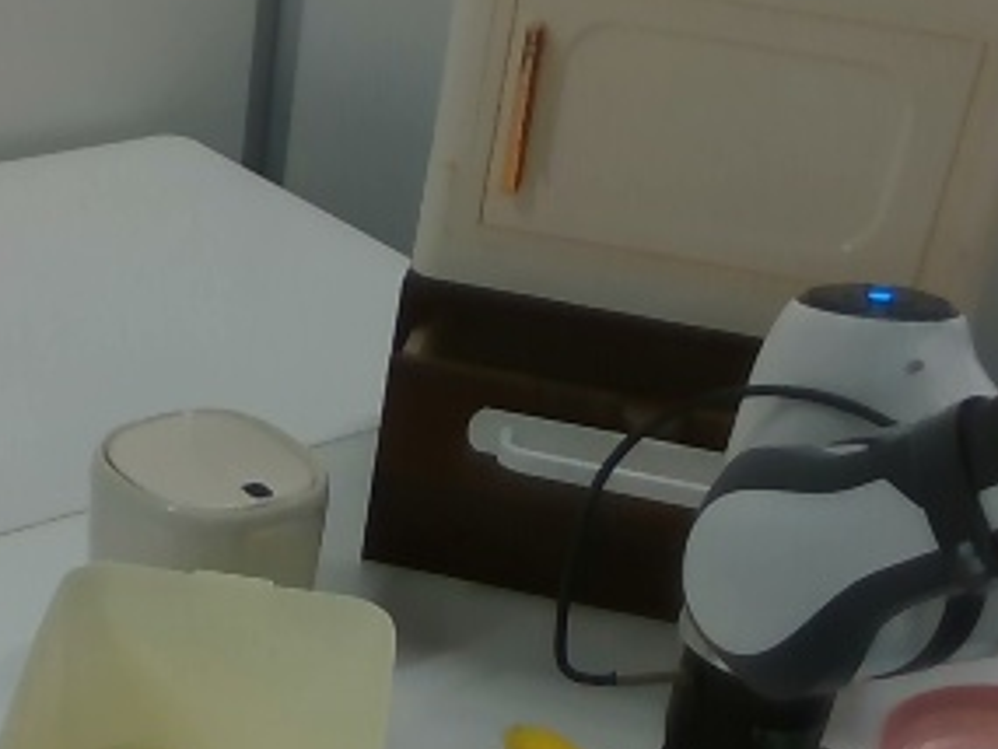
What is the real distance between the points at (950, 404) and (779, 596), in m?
0.13
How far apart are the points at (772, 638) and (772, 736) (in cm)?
17.8
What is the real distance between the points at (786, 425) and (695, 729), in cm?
16.3
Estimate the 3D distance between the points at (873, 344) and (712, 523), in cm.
12.0
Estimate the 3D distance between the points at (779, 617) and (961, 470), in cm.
9.6
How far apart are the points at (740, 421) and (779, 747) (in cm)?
15.8
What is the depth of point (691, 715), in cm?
101.6
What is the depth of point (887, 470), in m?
0.79
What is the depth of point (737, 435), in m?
0.96
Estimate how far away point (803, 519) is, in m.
0.81
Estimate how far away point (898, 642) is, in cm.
83.3
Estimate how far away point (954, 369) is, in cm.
89.1
